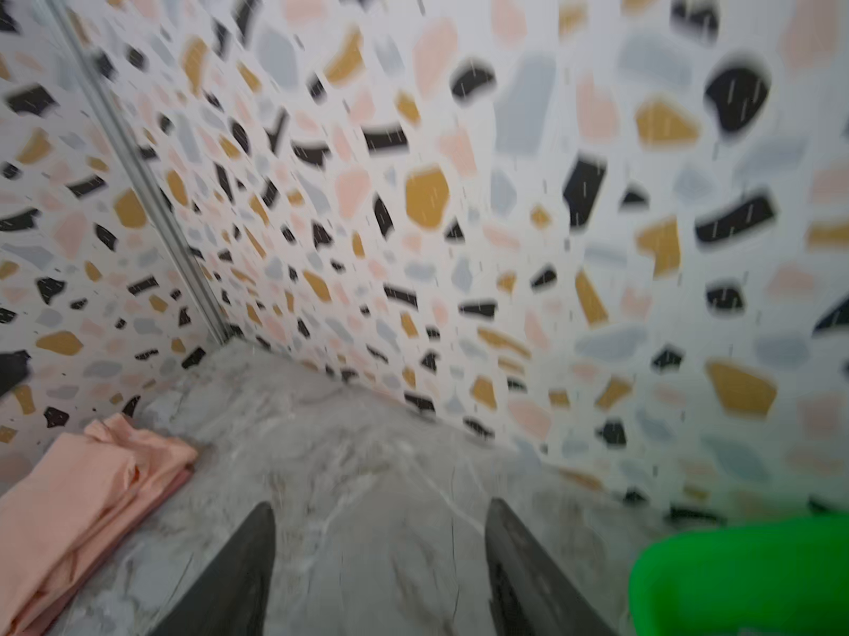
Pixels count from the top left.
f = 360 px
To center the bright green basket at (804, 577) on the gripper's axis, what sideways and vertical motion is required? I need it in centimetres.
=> Go 35.7 centimetres to the right and 23.1 centimetres down.
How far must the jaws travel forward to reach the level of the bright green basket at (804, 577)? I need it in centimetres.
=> Still 10.9 centimetres.
